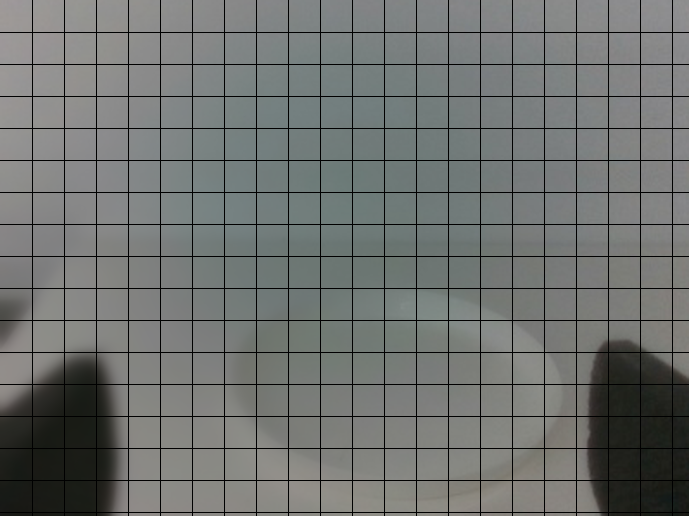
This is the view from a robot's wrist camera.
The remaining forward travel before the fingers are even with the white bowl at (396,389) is 29.2 cm.
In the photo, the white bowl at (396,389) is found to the right of the gripper.
